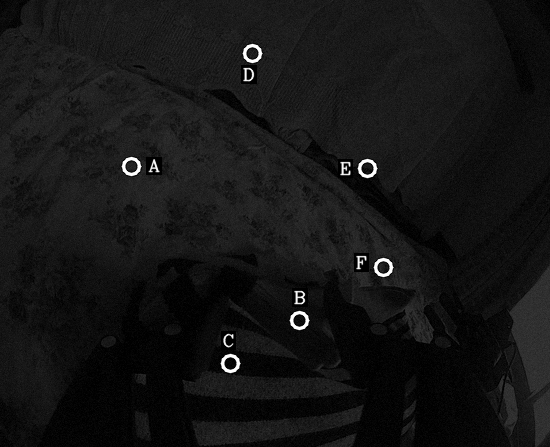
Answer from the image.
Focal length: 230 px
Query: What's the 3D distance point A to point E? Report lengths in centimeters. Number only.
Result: 58.1
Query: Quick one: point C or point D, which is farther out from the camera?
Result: point D
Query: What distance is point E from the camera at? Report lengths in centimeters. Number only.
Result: 58.9
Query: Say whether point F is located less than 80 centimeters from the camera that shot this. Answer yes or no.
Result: Yes.
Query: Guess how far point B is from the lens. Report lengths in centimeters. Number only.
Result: 10.9
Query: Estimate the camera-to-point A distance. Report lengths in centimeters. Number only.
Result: 19.0
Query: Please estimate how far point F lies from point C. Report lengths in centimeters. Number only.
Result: 43.2
